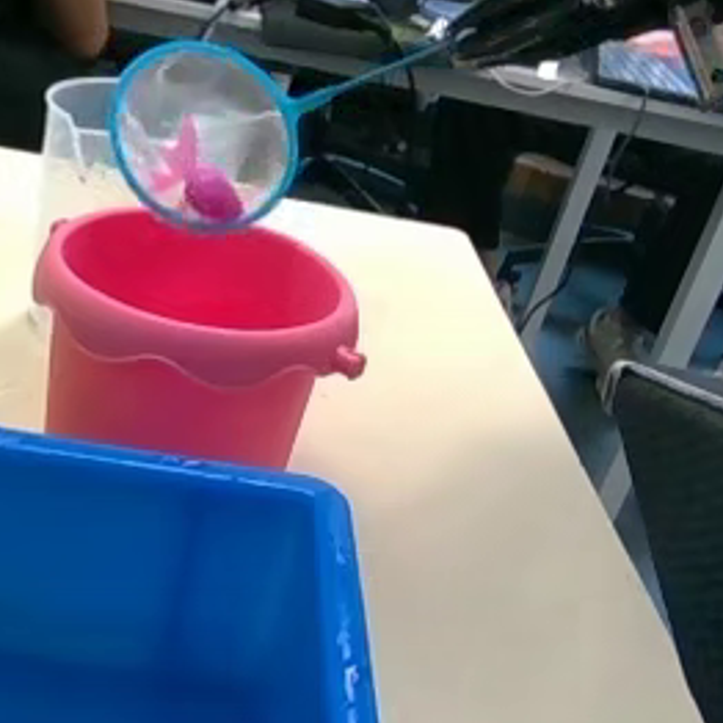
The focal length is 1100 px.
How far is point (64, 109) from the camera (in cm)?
52.7
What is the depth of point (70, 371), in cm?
39.7
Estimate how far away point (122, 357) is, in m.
0.373
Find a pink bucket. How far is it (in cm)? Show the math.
Location: (191, 349)
Opposite edges: (54, 314), (362, 365)
Span in pixels = sqrt((362 - 54)^2 + (365 - 314)^2) = 312 px
Actual span: about 10.8 cm
Depth = focal length * actual span / span in pixels = 1100 * 10.8 / 312 = 38.1 cm
